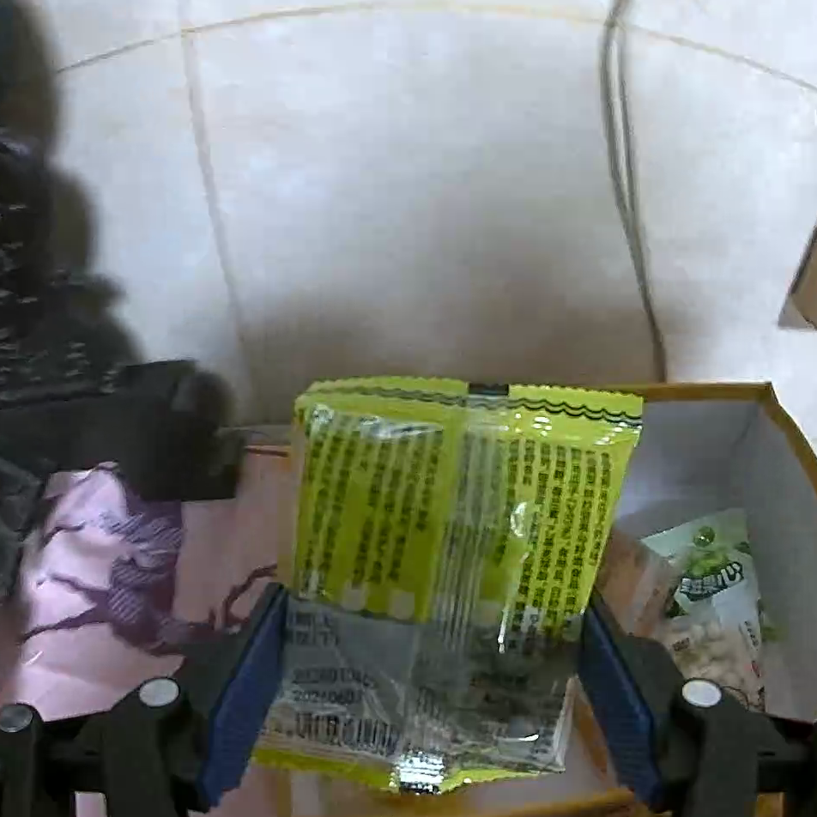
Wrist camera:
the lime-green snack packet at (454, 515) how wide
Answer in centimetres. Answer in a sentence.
The span of the lime-green snack packet at (454, 515) from edge to edge is 6.2 cm.
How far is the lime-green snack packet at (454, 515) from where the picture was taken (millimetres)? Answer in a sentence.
Along the camera's viewing axis, the lime-green snack packet at (454, 515) is 99 mm out.
